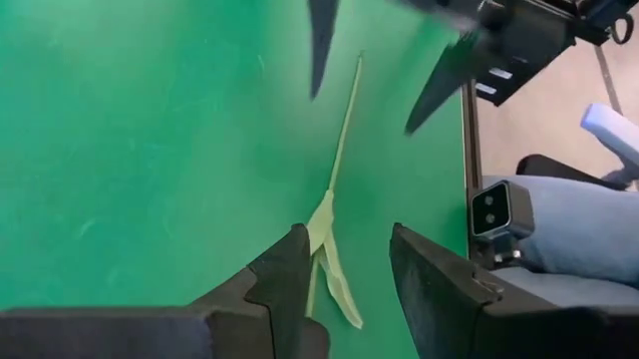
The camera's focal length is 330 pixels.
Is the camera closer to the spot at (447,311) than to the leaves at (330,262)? yes
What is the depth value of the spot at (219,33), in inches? 13.5
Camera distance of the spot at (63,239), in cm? 22.0
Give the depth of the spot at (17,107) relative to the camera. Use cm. 25.2
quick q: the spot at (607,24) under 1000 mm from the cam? yes
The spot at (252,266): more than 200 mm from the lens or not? no
